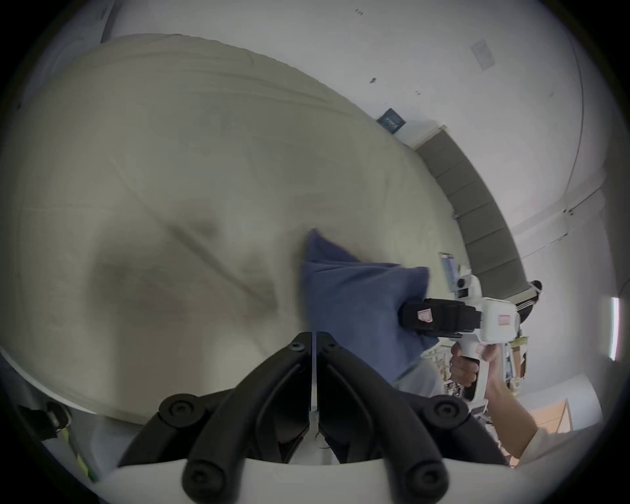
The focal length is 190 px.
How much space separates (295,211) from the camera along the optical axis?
222mm

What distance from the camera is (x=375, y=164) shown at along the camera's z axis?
1.395 ft

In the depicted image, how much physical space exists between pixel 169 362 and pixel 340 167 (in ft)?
1.204

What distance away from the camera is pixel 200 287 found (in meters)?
0.139

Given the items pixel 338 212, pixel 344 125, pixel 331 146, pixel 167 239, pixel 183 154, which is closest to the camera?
pixel 167 239

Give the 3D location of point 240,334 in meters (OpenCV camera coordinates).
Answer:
(-0.064, 0.071, 0.143)

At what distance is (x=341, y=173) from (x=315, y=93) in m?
0.417

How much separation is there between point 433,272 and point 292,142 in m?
0.416

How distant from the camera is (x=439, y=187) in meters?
0.875

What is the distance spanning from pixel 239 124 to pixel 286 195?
150 millimetres

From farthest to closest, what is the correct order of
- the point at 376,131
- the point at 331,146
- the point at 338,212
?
the point at 376,131
the point at 331,146
the point at 338,212

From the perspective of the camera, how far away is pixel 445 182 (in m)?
0.903

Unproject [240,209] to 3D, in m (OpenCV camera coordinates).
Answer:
(-0.079, -0.046, 0.182)

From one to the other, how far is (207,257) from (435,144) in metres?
1.439

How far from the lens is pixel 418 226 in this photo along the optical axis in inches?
16.83

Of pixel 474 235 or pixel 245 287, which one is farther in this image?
pixel 474 235

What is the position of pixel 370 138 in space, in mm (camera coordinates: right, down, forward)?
(178, -364, 507)

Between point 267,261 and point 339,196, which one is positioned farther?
point 339,196

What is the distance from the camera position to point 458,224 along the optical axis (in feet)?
2.623

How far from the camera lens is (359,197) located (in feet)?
1.031

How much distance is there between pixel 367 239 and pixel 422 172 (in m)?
0.729

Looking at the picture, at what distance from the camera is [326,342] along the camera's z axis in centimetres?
8.7

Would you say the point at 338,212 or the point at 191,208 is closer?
the point at 191,208
